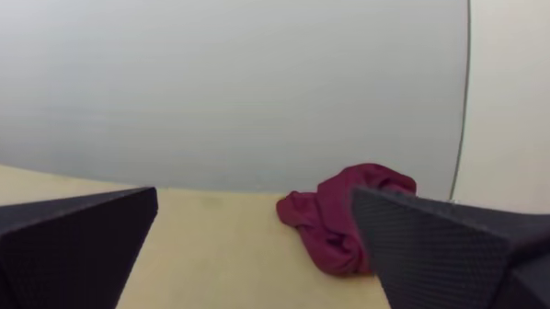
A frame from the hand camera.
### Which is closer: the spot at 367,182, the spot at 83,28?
The spot at 367,182

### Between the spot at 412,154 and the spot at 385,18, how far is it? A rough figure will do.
Roughly 13 in

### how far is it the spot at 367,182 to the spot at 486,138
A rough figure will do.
Roughly 19 in

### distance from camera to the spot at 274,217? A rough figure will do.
Roughly 19 in

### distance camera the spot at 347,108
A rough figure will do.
Roughly 27 in

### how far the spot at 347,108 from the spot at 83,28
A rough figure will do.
Roughly 25 in

